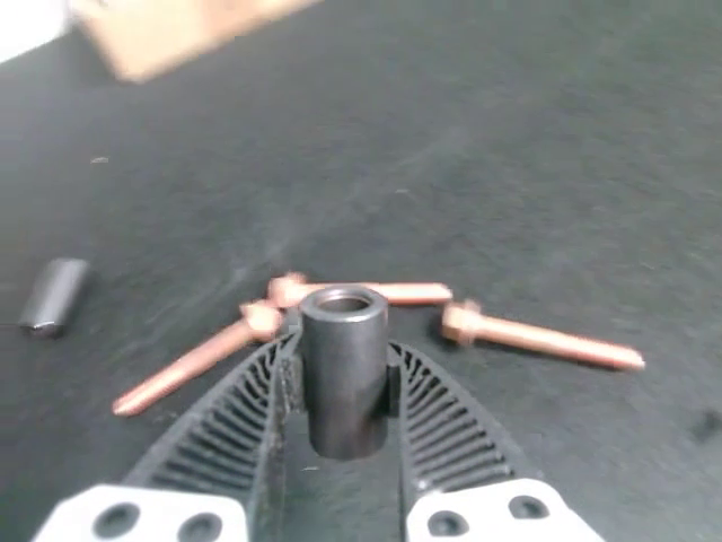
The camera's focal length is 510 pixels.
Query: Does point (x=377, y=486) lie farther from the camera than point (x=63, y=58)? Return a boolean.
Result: false
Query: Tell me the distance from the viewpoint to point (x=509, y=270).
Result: 23.9cm
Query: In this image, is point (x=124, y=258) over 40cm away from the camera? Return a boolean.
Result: false
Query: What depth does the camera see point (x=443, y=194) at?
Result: 26.5cm
